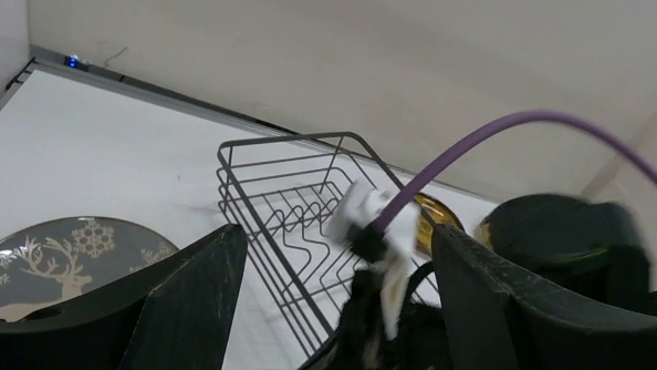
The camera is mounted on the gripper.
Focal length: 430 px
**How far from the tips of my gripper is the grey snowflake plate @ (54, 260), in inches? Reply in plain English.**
The fingertips are 16.7 in from the grey snowflake plate.

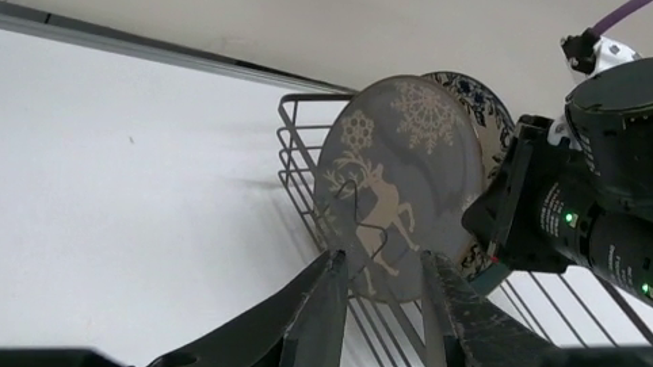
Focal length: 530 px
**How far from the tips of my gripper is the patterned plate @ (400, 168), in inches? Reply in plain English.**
The fingertips are 11.9 in from the patterned plate @ (400, 168).

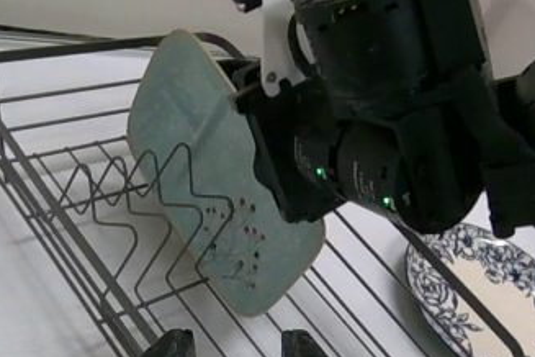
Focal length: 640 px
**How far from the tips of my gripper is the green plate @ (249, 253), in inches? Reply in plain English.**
The fingertips are 13.2 in from the green plate @ (249, 253).

